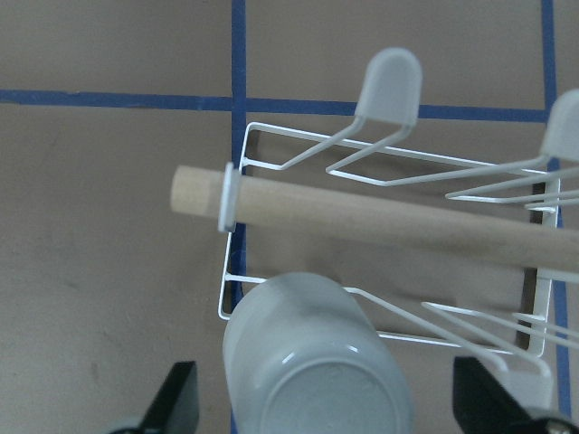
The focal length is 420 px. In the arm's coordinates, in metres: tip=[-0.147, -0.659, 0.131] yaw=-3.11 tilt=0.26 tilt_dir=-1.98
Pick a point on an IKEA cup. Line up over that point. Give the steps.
IKEA cup: at (311, 367)
Going straight down, the gripper lands at: (322, 368)
Error right in the image ≈ -0.009 m
Error up in the image ≈ 0.007 m
Image right, in the arm's axes = (cos(yaw), sin(yaw)) = (cos(-3.11), sin(-3.11)) = (-1.000, -0.032)
Image up, in the arm's axes = (-sin(yaw), cos(yaw)) = (0.032, -1.000)
Move = error right × image right + error up × image up = -0.009 × (-1.000, -0.032) + 0.007 × (0.032, -1.000) = (0.009, -0.007) m
Target = tip + move = (-0.147, -0.659) + (0.009, -0.007) = (-0.138, -0.666) m
Length of the move = √(0.009² + (-0.007)²) = 0.011 m
Lined up already (within 0.02 m)? 0.011 < 0.02, so yes
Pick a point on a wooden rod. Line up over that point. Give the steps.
Wooden rod: at (381, 217)
Going straight down, the gripper lands at: (322, 368)
Error right in the image ≈ 0.010 m
Error up in the image ≈ 0.052 m
Image right, in the arm's axes = (cos(yaw), sin(yaw)) = (cos(-3.11), sin(-3.11)) = (-1.000, -0.032)
Image up, in the arm's axes = (-sin(yaw), cos(yaw)) = (0.032, -1.000)
Move = error right × image right + error up × image up = 0.010 × (-1.000, -0.032) + 0.052 × (0.032, -1.000) = (-0.008, -0.052) m
Target = tip + move = (-0.147, -0.659) + (-0.008, -0.052) = (-0.155, -0.711) m
Length of the move = √((-0.008)² + (-0.052)²) = 0.053 m
Lined up already (within 0.02 m)? 0.053 ≥ 0.02, so no
